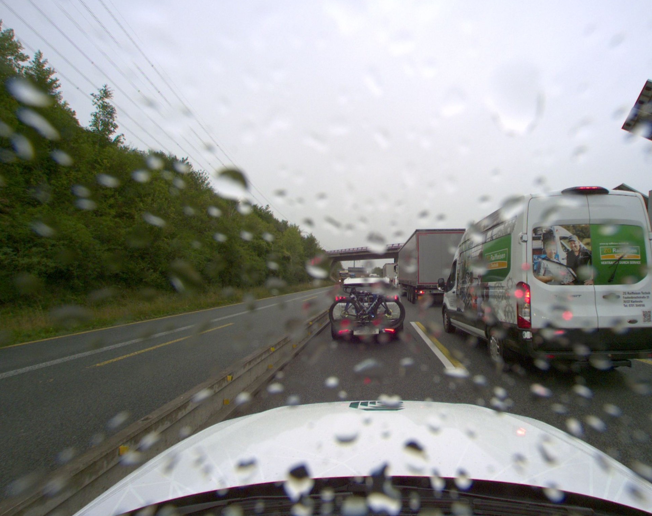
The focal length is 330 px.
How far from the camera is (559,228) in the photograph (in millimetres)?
4092

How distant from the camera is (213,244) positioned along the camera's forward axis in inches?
1174

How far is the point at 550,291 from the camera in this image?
4.01 m

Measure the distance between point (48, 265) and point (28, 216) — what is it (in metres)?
3.92

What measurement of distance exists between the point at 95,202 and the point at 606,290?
24668 millimetres

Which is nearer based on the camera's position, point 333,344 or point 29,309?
point 333,344

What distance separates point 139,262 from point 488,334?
19234 mm

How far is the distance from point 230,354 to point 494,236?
5542 millimetres

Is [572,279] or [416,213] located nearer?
[572,279]

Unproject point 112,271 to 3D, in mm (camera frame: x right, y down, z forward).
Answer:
(-10500, 738, 18228)

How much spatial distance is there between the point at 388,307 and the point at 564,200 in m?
4.20

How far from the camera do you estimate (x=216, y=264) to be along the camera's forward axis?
29.9m

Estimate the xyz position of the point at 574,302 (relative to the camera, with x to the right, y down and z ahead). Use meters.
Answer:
(3.33, 0.58, 3.93)

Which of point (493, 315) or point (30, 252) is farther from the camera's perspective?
point (30, 252)

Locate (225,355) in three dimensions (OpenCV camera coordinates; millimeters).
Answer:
(-1975, 1961, 6927)

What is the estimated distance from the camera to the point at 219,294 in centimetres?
2550

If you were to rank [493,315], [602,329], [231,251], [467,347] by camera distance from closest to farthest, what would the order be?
1. [602,329]
2. [493,315]
3. [467,347]
4. [231,251]

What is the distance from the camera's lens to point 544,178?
4.10m

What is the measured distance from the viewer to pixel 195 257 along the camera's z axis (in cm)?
2375

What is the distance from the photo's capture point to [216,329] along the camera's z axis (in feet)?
34.7

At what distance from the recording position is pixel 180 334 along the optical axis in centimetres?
989

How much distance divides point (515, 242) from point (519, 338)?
4.46ft

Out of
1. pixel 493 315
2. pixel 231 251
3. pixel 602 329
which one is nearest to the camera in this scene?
pixel 602 329
